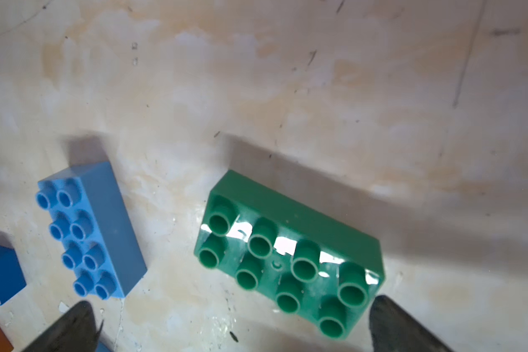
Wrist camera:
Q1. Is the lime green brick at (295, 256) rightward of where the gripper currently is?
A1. Yes.

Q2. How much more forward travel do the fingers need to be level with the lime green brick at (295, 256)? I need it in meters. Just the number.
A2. 0.009

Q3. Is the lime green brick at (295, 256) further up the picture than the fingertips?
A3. Yes.

